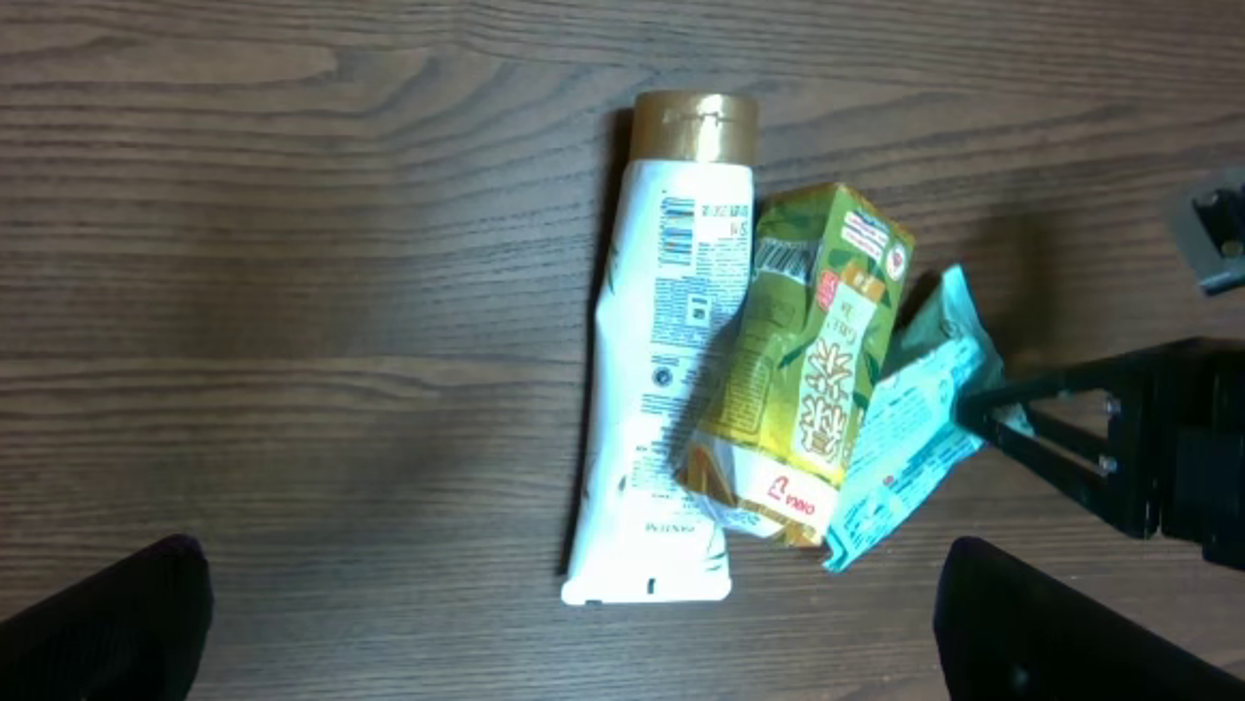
Prompt: What's the end-to-end length of the packet at x=770, y=442? [centimetres]
Response: 13.1

Prompt: Need to know the nearer one: the packet at x=770, y=442 or the tube.
Response: packet

